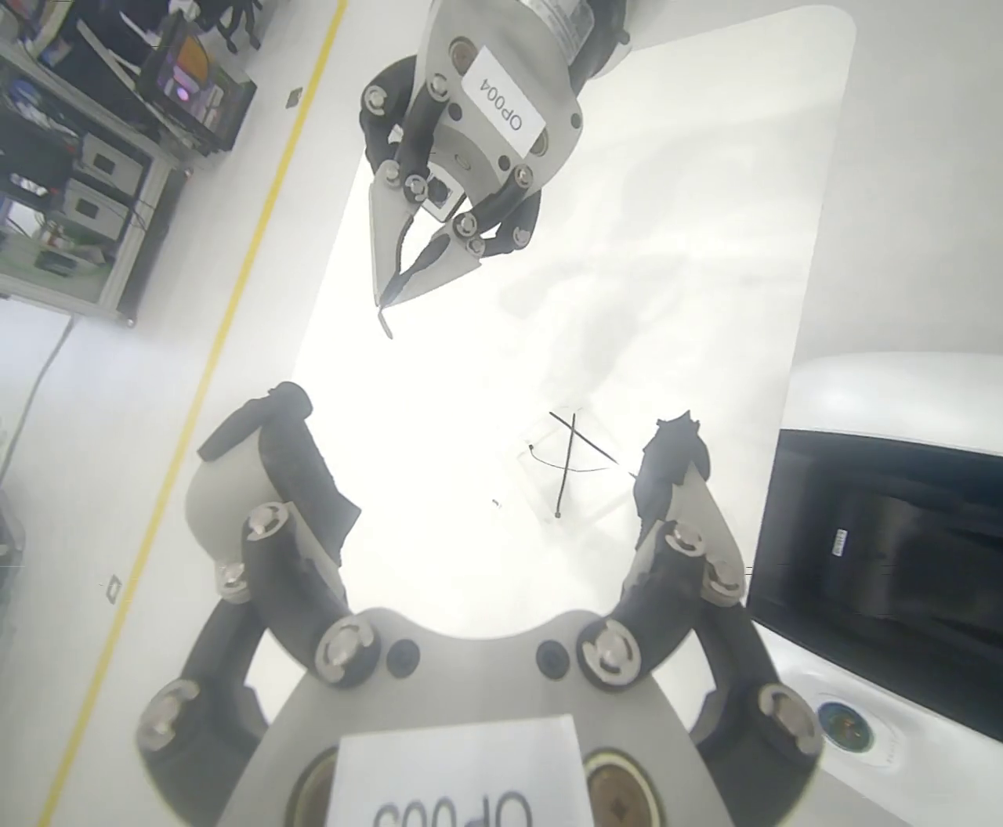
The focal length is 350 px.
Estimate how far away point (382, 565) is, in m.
0.397
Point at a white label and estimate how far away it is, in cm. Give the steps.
Location: (489, 84)
Edge pixels: (486, 116), (519, 88)
Size in the image = sqrt((519 - 486)**2 + (116 - 88)**2) = 43 px
Physical size ~ 1.7 cm
Distance from the camera = focal length * physical size / size in the image = 350 * 1.7 / 43 = 13.8 cm
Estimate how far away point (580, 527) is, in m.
0.315
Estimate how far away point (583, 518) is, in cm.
31.6
